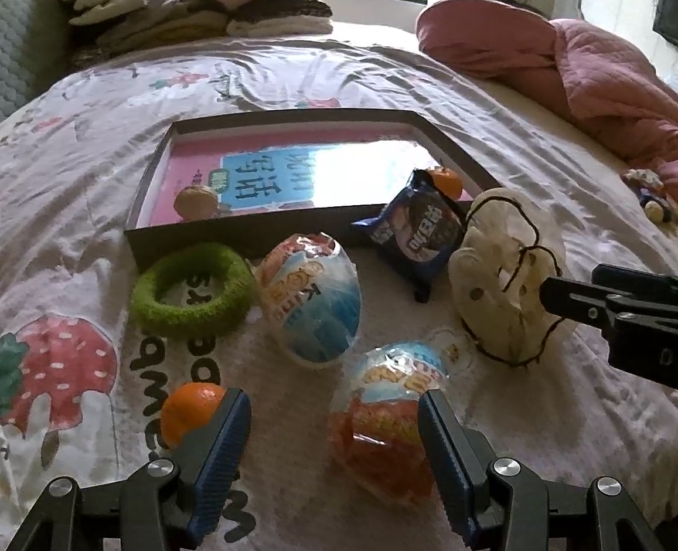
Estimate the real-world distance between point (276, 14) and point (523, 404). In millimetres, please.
roughly 1340 millimetres
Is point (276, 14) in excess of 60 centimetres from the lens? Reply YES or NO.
YES.
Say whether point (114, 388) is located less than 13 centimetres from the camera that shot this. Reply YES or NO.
NO.
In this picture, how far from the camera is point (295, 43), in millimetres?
I'd say 787 millimetres.
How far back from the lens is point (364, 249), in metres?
It's roughly 0.26 metres from the lens.
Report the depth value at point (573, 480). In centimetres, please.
14 centimetres, roughly.
